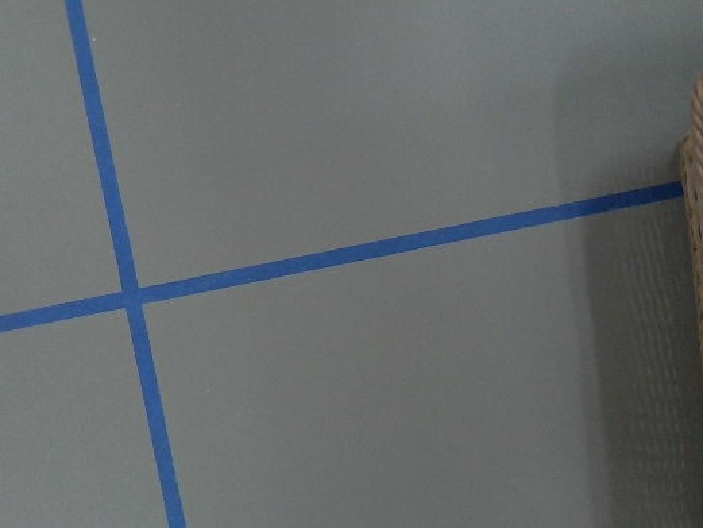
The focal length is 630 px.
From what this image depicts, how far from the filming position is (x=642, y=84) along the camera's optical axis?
40.8 centimetres

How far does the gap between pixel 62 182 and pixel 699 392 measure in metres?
0.419

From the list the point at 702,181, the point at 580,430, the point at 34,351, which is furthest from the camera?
the point at 580,430

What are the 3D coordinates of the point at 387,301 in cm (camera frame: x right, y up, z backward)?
(2.3, -2.4, -39.1)

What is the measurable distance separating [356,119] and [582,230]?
0.517 ft

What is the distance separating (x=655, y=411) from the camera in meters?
0.402

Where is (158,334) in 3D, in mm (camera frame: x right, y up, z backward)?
(-119, -43, -379)

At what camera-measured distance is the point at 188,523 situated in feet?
1.236

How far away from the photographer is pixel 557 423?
15.63 inches

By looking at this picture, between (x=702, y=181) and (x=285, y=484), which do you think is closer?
(x=702, y=181)

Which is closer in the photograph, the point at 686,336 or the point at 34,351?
the point at 34,351

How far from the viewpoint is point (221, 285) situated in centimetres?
38.3

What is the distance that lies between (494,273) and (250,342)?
6.24 inches

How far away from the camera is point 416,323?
0.392 m

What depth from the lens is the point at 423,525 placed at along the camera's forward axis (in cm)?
38.8

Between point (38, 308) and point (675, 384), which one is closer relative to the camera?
point (38, 308)

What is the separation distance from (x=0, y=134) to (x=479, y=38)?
300 mm

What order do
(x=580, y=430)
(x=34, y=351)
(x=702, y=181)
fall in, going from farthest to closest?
(x=580, y=430), (x=34, y=351), (x=702, y=181)

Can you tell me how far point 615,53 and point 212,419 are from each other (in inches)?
13.42

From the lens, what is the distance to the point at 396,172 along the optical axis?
394 mm

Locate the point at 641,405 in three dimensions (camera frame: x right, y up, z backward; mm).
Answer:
(183, -90, -401)

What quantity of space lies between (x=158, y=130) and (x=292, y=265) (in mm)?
116

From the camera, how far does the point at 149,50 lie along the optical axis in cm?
38.4
